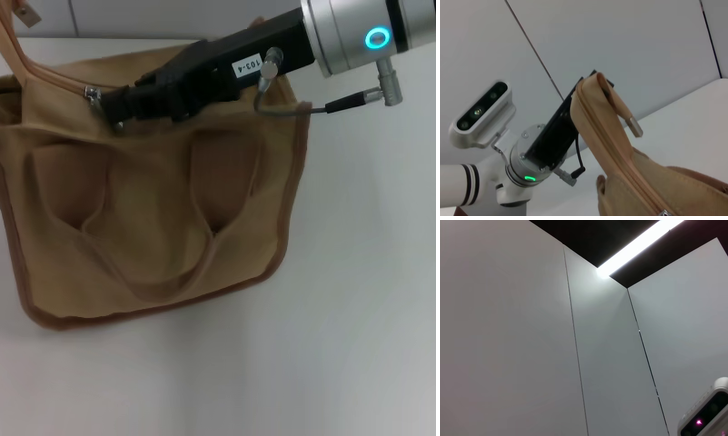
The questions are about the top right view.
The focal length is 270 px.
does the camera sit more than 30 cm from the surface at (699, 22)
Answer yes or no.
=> Yes
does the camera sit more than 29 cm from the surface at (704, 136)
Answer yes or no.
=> Yes
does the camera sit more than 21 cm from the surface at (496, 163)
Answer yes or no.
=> Yes
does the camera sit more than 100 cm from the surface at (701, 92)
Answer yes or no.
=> No
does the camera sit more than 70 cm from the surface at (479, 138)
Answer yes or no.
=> No
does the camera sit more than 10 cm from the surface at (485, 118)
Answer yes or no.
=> Yes
